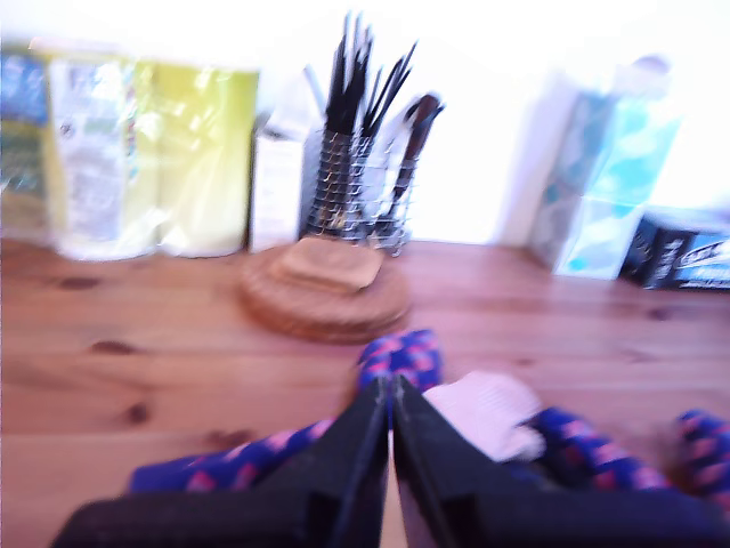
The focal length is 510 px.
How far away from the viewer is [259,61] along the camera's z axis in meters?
0.658

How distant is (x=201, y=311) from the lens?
20.86 inches

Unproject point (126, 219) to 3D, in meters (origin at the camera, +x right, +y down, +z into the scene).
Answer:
(-0.272, -0.067, 0.572)

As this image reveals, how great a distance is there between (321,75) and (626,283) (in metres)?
0.525

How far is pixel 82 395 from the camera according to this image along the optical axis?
388 mm

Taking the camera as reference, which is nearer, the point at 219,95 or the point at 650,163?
the point at 219,95

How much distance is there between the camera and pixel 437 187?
2.576 ft

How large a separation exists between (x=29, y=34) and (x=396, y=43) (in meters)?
0.432

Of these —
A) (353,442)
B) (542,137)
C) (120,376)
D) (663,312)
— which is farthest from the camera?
(542,137)

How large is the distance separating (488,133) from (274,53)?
31.9 cm

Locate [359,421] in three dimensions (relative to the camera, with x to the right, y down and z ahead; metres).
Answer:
(-0.003, 0.028, 0.104)

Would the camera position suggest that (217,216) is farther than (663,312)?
No

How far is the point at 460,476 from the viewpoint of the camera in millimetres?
83

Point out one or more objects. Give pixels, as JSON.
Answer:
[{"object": "checked sock", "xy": [398, 357]}, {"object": "pale sock", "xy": [485, 412]}]

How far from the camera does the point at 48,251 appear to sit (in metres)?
0.583

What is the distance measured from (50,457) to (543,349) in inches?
17.23

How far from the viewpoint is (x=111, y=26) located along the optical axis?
1.955 feet

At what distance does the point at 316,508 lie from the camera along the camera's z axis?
0.199 feet
